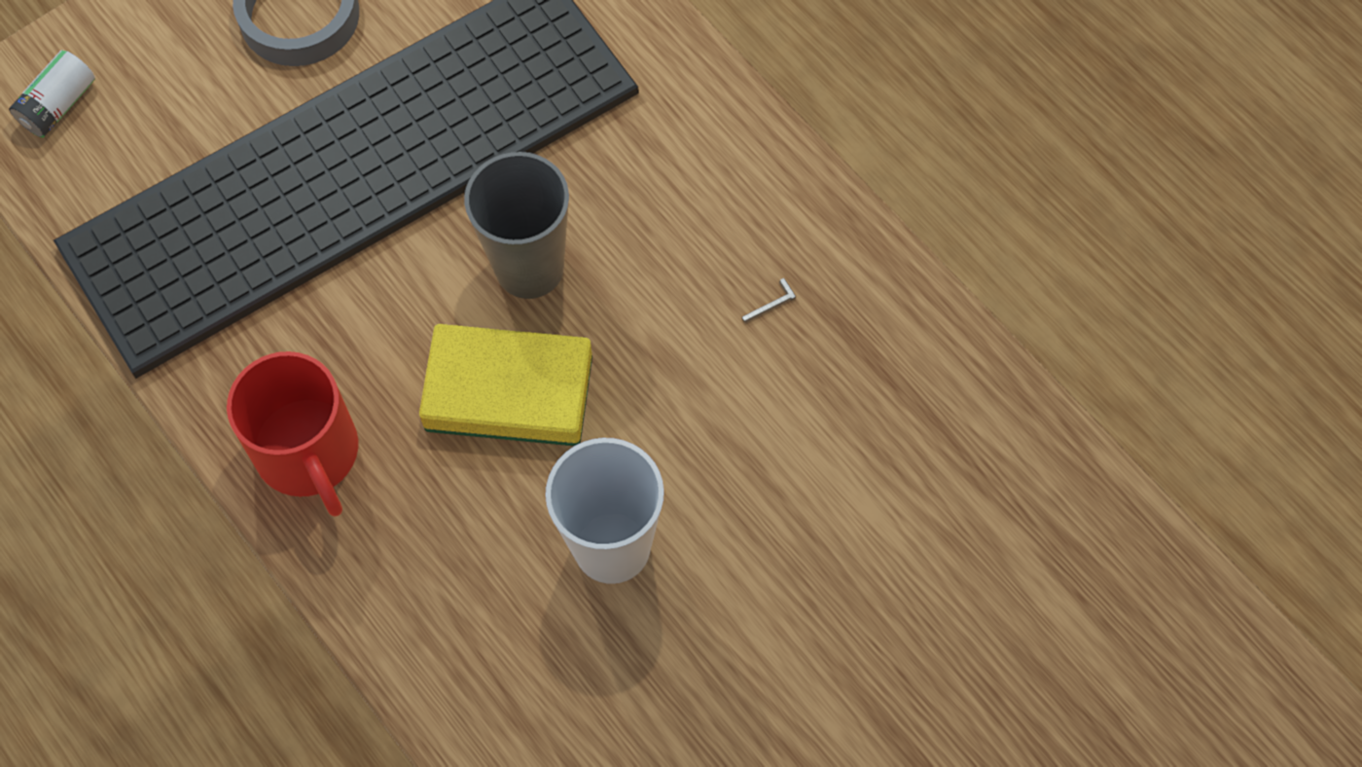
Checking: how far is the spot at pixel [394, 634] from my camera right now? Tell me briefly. 1.32 metres, roughly.
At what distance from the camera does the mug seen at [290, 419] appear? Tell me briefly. Looks like 1.38 metres.
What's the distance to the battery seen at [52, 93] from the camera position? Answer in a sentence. Its depth is about 1.46 metres.
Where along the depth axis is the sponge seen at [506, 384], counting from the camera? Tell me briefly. 1.36 metres or so.
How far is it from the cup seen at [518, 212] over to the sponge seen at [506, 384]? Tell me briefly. Roughly 0.13 metres in a straight line.
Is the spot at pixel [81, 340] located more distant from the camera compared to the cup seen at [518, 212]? yep
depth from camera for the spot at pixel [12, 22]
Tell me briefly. Maybe 2.63 metres.
